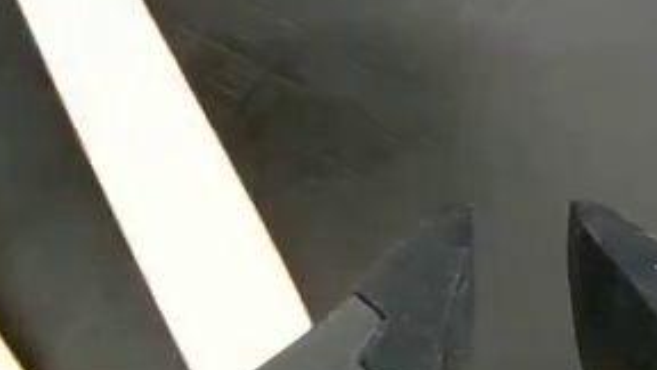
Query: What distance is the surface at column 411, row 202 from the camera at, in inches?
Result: About 5.3 in
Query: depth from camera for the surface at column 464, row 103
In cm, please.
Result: About 13.1 cm
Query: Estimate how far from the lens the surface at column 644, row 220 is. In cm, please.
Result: About 14.7 cm
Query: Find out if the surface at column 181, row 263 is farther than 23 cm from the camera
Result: No
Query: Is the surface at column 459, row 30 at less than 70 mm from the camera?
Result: No
